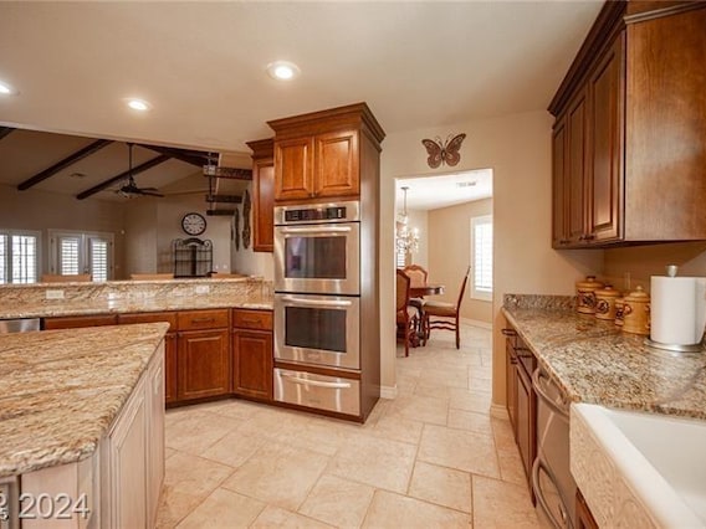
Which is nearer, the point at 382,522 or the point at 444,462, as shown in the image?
the point at 382,522

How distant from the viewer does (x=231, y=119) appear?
8.74 feet

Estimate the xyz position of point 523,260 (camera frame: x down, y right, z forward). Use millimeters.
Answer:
(-35, 1392, 2652)

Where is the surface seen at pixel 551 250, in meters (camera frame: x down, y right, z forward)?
(-0.11, 1.57, 2.60)

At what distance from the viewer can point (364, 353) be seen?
2.54 meters

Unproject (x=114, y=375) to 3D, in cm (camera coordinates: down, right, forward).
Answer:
(38, -82, 103)

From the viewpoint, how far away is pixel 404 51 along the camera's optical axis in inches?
72.0

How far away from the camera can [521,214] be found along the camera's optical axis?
2.65 metres

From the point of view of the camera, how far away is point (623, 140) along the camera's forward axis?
4.84ft

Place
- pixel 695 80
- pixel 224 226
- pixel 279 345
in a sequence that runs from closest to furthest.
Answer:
pixel 695 80 → pixel 279 345 → pixel 224 226

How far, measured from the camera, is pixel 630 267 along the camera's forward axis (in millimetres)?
2152

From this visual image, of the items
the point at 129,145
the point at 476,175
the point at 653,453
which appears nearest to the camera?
the point at 653,453

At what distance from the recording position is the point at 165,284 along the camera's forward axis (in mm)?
3305

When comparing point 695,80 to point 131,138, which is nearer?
point 695,80

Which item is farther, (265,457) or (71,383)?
(265,457)

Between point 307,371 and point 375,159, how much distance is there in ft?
6.49

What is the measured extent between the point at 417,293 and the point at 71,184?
833cm

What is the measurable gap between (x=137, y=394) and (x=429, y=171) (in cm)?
266

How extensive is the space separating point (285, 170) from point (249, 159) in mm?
1882

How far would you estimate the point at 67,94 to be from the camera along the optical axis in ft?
7.13

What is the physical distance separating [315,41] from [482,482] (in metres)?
2.71

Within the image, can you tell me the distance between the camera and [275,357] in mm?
2702

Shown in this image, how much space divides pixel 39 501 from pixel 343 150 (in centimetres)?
240
